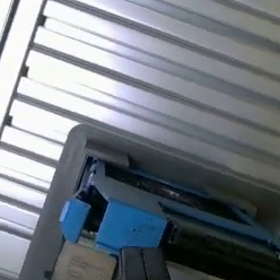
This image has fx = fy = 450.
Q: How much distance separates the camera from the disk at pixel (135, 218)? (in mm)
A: 185 millimeters
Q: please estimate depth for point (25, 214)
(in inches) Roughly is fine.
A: 14 inches
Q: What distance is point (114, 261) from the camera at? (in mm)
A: 330 millimeters
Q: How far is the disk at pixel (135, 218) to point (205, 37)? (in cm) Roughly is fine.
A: 20 centimeters
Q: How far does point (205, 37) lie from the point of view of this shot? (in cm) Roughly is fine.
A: 34 centimeters
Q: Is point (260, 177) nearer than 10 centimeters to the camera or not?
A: no
